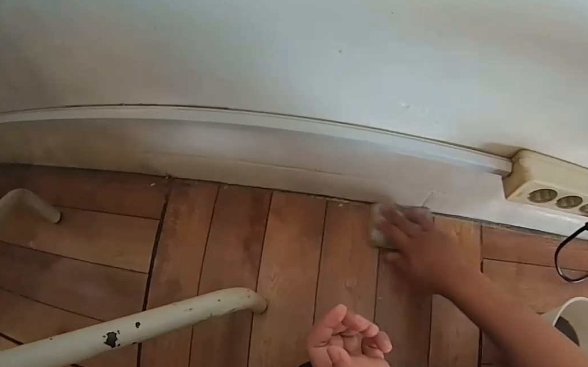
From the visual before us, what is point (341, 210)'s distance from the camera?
513 mm

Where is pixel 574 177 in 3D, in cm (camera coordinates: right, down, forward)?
(31.3, -2.0, 30.5)

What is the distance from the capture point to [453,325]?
0.432 meters

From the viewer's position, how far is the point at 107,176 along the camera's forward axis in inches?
20.56

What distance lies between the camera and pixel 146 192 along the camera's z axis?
1.699ft

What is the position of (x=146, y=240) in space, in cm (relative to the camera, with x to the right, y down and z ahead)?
(-22.6, 7.6, 49.2)

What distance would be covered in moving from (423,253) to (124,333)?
1.142 feet

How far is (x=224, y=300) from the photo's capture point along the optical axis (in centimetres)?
31.3

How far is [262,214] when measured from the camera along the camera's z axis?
1.656ft

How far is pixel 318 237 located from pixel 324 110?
20.9cm

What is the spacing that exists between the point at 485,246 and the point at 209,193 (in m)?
0.435

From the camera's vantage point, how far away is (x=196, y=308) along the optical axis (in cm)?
29.0

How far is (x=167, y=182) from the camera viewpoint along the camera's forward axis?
529 millimetres

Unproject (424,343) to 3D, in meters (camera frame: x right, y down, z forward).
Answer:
(0.174, 0.219, 0.420)

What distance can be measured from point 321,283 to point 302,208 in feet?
0.371

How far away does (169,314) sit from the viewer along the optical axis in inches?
10.64

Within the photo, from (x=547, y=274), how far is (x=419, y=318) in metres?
0.253
